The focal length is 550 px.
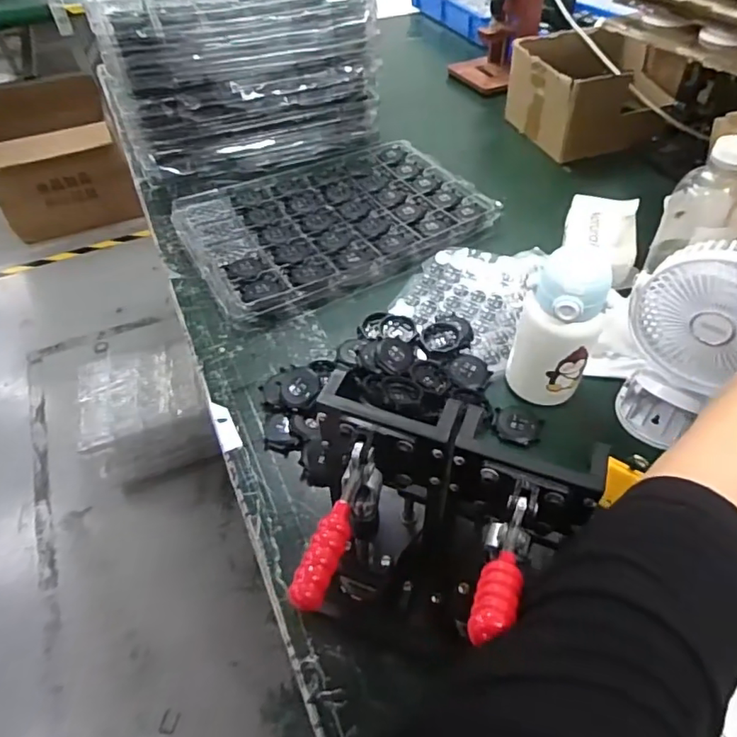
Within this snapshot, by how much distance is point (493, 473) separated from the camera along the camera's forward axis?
350 mm

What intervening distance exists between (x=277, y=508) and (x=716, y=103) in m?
0.95

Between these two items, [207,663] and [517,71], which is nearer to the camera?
[517,71]

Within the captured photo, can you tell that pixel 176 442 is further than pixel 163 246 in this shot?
Yes

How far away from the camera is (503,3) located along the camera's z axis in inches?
44.75

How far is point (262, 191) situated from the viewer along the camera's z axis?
915 mm

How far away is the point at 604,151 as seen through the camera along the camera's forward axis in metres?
0.96

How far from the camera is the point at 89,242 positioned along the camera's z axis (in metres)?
2.29

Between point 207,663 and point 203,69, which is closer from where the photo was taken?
point 203,69

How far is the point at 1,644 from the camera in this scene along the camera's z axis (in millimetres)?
1382

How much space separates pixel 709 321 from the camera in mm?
515

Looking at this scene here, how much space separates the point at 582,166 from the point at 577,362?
21.22 inches

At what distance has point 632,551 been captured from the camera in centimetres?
24.7

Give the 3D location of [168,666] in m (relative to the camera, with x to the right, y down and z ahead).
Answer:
(-0.415, 0.619, 1.179)

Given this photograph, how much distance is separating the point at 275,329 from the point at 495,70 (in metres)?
0.92

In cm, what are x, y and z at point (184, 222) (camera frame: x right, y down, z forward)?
(-28.9, -23.1, 86.6)

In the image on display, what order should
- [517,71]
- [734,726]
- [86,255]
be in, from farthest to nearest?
[86,255], [517,71], [734,726]

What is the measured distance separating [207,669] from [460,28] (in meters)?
1.67

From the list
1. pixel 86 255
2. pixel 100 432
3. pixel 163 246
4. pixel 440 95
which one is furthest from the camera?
pixel 86 255

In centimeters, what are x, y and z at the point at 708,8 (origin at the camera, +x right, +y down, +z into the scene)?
(40.9, -43.4, 62.3)

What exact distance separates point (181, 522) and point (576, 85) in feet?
4.19

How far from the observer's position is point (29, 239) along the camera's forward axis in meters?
2.13

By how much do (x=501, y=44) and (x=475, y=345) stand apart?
2.823ft
